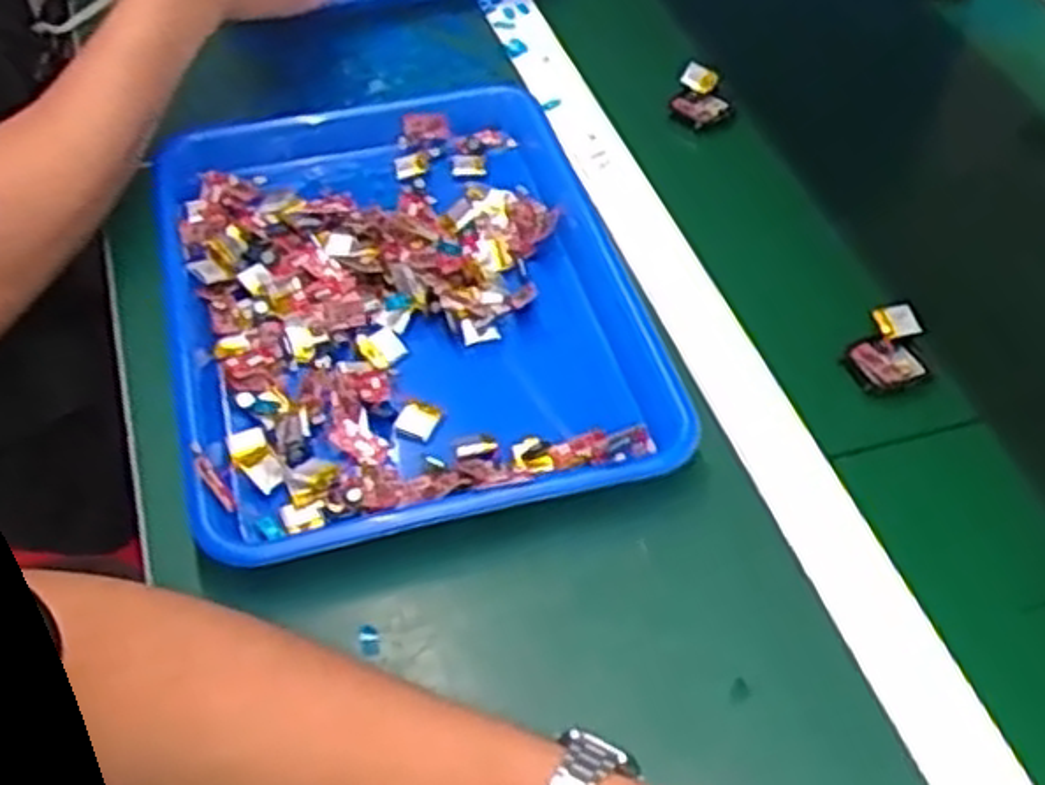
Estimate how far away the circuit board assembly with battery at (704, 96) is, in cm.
78.5
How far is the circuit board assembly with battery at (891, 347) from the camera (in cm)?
62.8
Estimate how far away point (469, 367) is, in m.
0.609
